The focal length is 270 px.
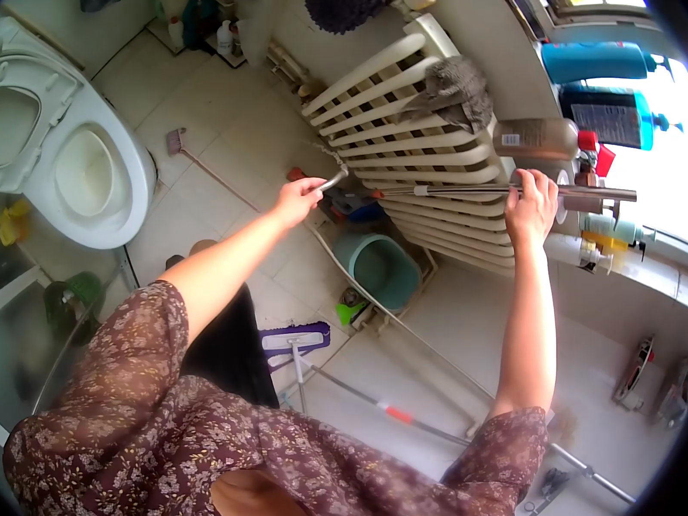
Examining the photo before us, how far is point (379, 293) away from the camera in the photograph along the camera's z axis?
5.497ft

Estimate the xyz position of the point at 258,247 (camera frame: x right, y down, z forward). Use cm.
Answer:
(-11.0, -1.3, 32.7)

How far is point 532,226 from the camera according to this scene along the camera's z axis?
0.962 ft

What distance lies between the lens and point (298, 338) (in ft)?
4.081

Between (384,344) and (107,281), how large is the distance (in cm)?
119.4

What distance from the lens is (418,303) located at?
1.419m

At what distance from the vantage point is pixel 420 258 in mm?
1407

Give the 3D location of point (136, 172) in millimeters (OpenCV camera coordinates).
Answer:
(-527, -215, 498)

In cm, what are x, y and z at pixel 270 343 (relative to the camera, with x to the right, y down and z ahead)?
(-34.9, 42.2, 120.7)

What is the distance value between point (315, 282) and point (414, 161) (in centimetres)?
76.0

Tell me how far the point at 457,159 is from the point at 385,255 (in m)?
0.774

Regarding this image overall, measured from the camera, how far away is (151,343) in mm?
170

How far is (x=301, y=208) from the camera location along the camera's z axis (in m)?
0.397

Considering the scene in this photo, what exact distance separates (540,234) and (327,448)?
0.373 metres

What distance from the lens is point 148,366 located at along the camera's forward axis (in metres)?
0.157

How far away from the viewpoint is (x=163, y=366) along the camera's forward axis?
0.572 ft

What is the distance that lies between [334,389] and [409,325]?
0.606m

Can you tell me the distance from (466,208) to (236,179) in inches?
32.60
